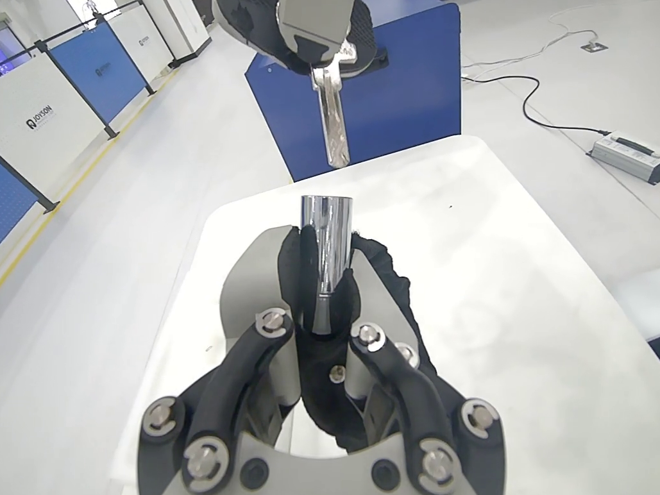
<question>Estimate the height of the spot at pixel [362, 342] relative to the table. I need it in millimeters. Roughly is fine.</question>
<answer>273</answer>
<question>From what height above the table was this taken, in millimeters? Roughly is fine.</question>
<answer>353</answer>
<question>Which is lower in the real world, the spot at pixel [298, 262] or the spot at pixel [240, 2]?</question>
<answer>spot at pixel [298, 262]</answer>
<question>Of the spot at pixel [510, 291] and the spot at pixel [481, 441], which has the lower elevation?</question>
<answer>spot at pixel [510, 291]</answer>
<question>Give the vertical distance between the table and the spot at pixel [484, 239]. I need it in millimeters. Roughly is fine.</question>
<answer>0</answer>
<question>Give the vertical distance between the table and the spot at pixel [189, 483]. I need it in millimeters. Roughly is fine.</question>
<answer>294</answer>
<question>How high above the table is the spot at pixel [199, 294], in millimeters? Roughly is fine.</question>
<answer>25</answer>
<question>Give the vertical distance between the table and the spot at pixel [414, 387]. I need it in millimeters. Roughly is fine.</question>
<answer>272</answer>
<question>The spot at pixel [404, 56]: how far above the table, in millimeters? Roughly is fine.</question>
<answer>154</answer>
